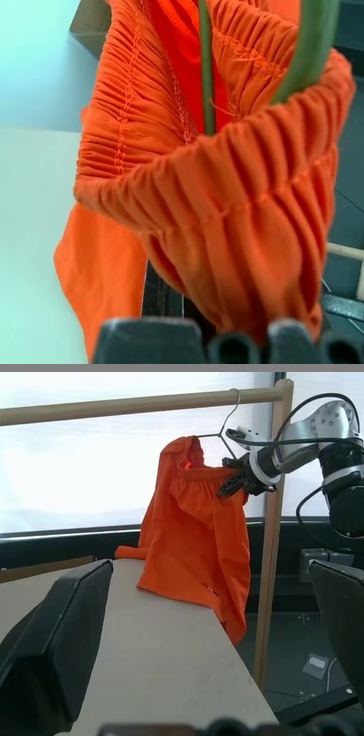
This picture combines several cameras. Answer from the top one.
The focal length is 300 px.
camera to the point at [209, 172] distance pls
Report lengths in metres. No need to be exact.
0.09 metres or so.

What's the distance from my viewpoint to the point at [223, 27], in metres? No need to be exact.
I'd say 0.10 metres.

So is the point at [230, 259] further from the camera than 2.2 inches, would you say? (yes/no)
Yes

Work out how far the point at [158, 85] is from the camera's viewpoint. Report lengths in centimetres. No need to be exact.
15 centimetres.

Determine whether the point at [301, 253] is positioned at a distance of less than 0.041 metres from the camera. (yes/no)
No

